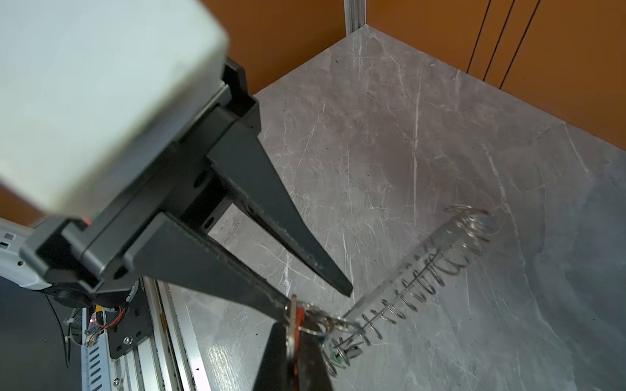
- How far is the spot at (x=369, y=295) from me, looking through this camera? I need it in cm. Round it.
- 41 cm
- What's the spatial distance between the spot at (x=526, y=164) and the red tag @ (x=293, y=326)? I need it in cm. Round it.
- 53 cm
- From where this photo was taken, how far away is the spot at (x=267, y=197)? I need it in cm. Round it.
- 11 cm
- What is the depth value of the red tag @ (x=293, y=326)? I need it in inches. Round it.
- 3 in
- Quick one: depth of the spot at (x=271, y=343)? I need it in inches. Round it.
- 3 in
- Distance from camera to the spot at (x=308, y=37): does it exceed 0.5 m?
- yes
